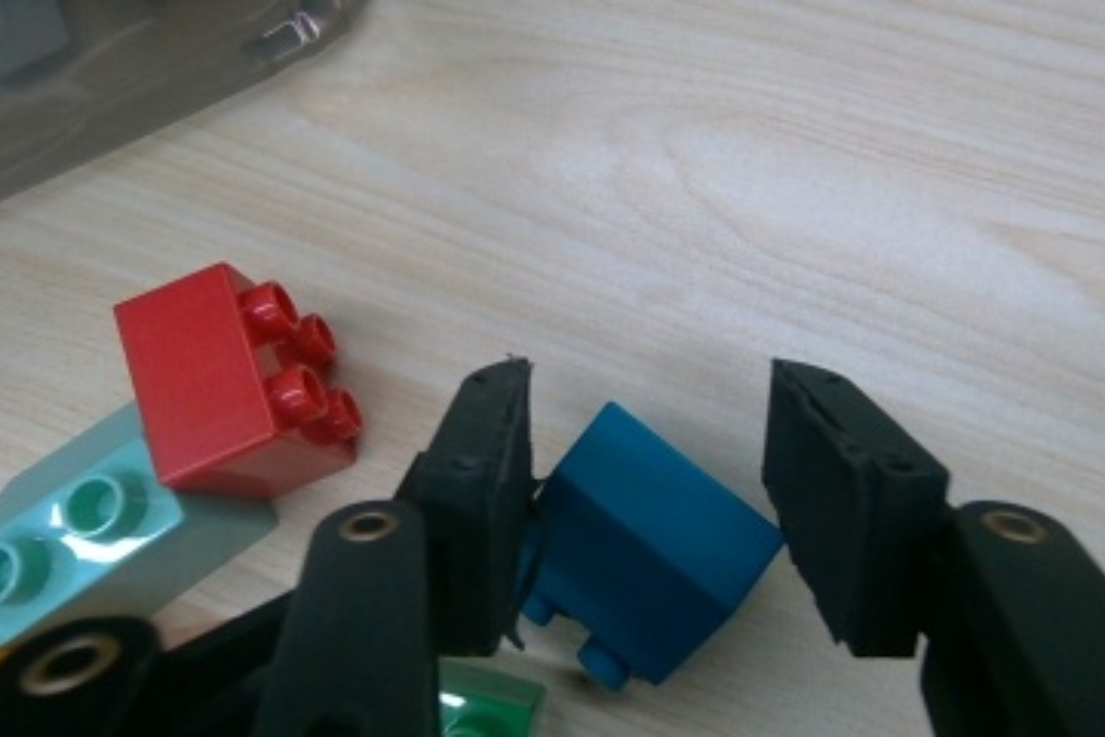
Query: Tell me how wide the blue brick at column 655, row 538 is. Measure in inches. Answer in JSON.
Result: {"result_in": 1.2}
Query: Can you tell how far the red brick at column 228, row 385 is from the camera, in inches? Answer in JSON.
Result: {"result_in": 4.0}
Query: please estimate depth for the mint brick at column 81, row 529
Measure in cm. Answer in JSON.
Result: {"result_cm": 9.5}
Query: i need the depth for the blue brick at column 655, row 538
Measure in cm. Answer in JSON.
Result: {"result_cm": 8.9}
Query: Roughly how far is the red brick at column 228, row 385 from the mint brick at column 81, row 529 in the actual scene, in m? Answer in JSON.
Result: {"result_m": 0.028}
